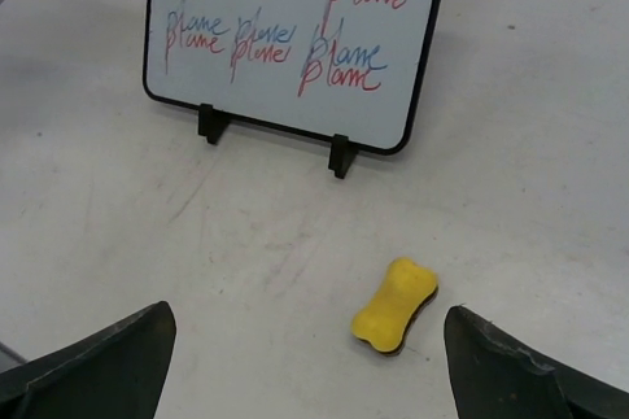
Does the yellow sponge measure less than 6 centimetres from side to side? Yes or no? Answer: Yes.
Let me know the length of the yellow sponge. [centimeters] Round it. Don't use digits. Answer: Seven centimetres.
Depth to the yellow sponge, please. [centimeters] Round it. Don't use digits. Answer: Thirty-eight centimetres.
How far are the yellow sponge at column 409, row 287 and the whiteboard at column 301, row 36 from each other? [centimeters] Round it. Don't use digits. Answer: Twenty-four centimetres.
